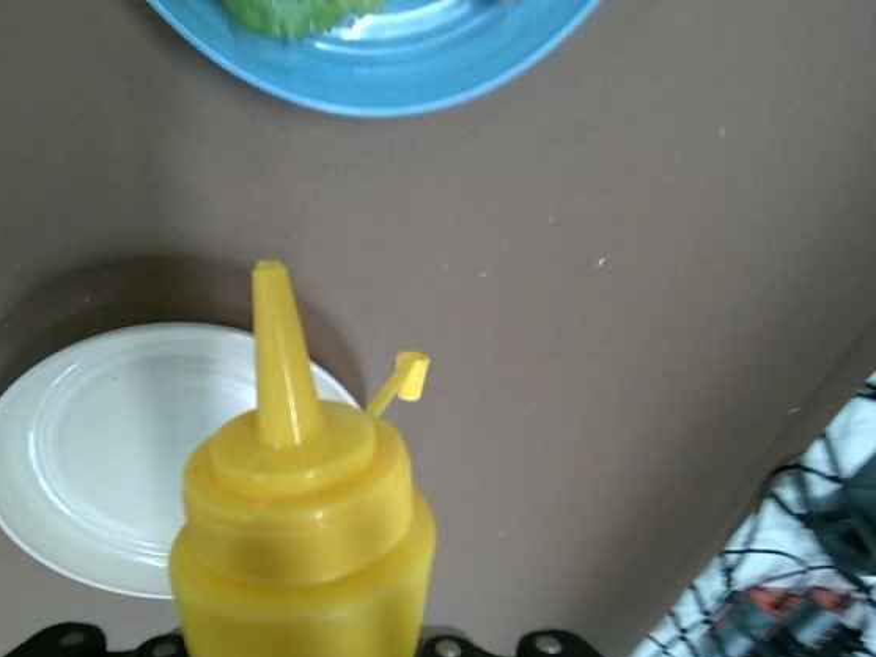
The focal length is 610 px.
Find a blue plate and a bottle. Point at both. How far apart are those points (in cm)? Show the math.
Blue plate: pixel (389, 71), depth ≈ 23.1 cm
Bottle: pixel (298, 536), depth ≈ 8.8 cm
Gap across the image ≈ 14.1 cm
Depth gap = 23.1 − 8.8 = 14.3 cm
Distance = √(gap across the image² + depth gap²) = √(14.1² + 14.3²) = 20.1 cm
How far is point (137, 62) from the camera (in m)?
0.23
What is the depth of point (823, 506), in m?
0.46
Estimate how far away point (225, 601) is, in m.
0.09
